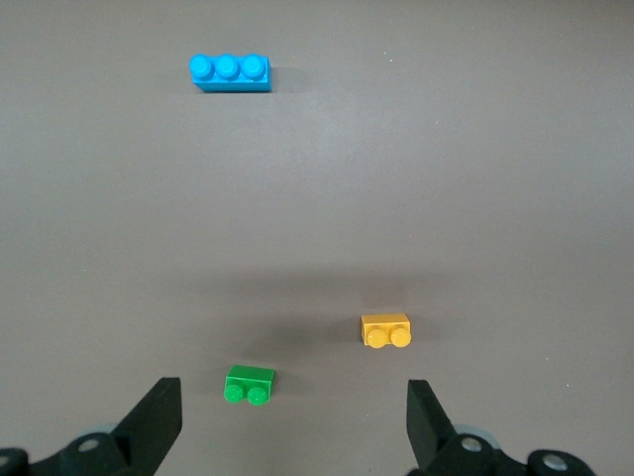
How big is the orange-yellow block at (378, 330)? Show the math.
True span ≈ 6.4 cm
Edge pixels: (361, 331), (410, 329)
Span in pixels = sqrt((410 - 361)^2 + (331 - 329)^2) = 49 px
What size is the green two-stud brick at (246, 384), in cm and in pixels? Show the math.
True span ≈ 6.2 cm
Edge pixels: (226, 382), (271, 388)
Span in pixels = sqrt((271 - 226)^2 + (388 - 382)^2) = 45 px
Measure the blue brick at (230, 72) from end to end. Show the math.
True span ≈ 9.5 cm
Edge pixels: (191, 72), (269, 72)
Span in pixels = 269 - 191 = 78 px
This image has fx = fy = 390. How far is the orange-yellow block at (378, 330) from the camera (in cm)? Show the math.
Distance from the camera = focal length * true span / span in pixels = 390 * 6.4 / 49 = 50.9 cm
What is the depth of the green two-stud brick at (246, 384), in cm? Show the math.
Distance from the camera = focal length * true span / span in pixels = 390 * 6.2 / 45 = 53.7 cm
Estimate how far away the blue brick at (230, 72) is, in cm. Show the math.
Distance from the camera = focal length * true span / span in pixels = 390 * 9.5 / 78 = 47.5 cm
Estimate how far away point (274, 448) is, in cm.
58.1
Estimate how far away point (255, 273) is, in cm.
54.4
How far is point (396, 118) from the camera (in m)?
0.515
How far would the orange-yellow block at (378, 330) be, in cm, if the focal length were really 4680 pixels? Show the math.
Distance from the camera = focal length * true span / span in pixels = 4680 * 6.4 / 49 = 611.3 cm
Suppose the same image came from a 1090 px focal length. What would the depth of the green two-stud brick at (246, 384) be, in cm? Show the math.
Distance from the camera = focal length * true span / span in pixels = 1090 * 6.2 / 45 = 150.2 cm
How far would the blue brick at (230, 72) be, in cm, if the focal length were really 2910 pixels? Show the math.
Distance from the camera = focal length * true span / span in pixels = 2910 * 9.5 / 78 = 354.4 cm
